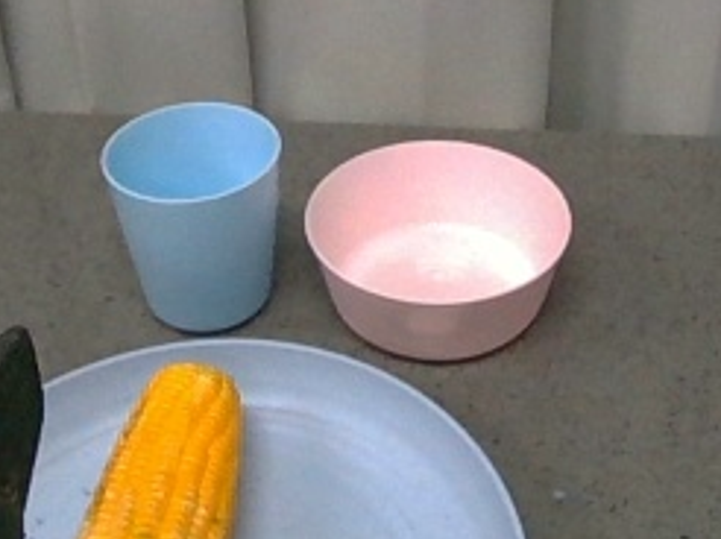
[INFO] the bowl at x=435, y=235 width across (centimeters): 11.4
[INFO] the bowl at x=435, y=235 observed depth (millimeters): 581
